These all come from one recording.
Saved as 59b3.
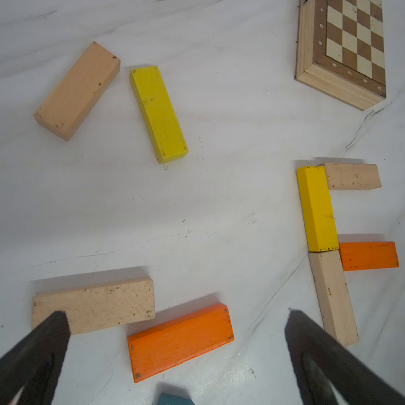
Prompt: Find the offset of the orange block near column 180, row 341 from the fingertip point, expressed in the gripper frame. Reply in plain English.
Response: To get to the orange block near column 180, row 341: 0.1 centimeters to the right, 9.6 centimeters down and 5.4 centimeters forward.

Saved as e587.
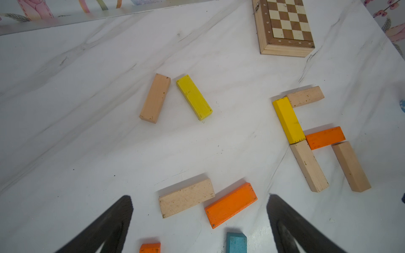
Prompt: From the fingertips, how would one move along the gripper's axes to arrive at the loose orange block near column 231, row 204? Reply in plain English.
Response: Looks like 5.1 centimeters to the right, 13.2 centimeters down and 9.1 centimeters forward.

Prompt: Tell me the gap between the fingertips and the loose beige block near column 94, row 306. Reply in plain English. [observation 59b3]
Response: I'd put it at 10.6 centimeters.

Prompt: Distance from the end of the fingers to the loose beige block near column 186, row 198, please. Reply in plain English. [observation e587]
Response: 15.1 centimeters away.

